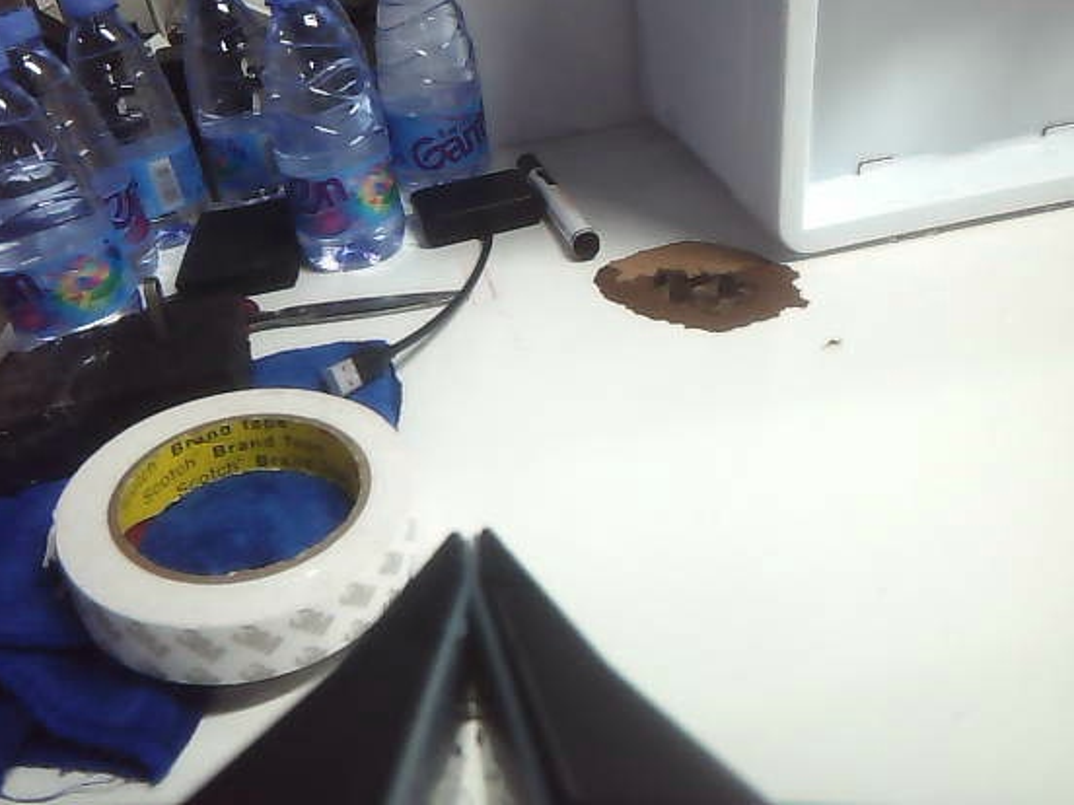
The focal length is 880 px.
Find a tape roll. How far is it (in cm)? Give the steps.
Location: (250, 625)
Opposite edges: (73, 592), (409, 480)
Span in pixels = sqrt((409 - 73)^2 + (592 - 480)^2) = 354 px
Actual span ≈ 10.8 cm
Distance from the camera = focal length * actual span / span in pixels = 880 * 10.8 / 354 = 26.8 cm
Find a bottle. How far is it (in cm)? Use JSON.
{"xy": [43, 236], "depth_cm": 44.1}
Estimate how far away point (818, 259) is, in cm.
44.5
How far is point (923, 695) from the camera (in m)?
0.25
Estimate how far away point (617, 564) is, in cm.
30.9
